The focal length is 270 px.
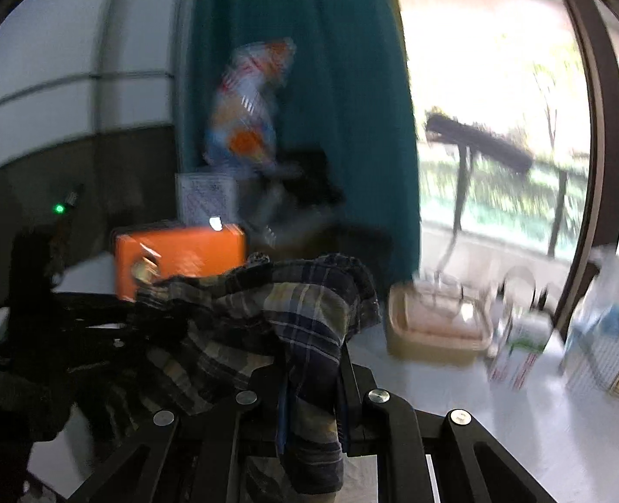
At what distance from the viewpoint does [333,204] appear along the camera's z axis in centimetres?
49.7

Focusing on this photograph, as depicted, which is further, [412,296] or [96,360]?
[412,296]

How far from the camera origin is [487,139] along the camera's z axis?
25.0 centimetres

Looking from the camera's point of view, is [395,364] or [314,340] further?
[395,364]

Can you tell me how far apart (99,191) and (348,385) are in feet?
1.835

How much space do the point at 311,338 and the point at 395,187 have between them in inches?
13.52

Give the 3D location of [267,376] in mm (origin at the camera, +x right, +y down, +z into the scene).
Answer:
(-15, 44, 87)

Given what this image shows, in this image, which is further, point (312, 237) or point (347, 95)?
point (312, 237)

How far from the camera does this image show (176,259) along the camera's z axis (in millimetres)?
388

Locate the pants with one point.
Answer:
(296, 315)

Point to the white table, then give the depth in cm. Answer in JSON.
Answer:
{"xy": [509, 419], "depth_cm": 22.4}

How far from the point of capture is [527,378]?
0.277 meters

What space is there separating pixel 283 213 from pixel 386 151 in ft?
0.674

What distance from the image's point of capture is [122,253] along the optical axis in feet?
1.219

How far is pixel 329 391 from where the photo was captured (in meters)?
0.085

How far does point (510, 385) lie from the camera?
0.262 meters

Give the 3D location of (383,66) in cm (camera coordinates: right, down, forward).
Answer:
(9.8, -25.5, 28.9)

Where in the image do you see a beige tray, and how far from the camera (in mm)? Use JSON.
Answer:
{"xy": [439, 324], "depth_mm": 337}

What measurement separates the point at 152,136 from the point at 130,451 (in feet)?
2.003

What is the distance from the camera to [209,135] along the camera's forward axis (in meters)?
0.514
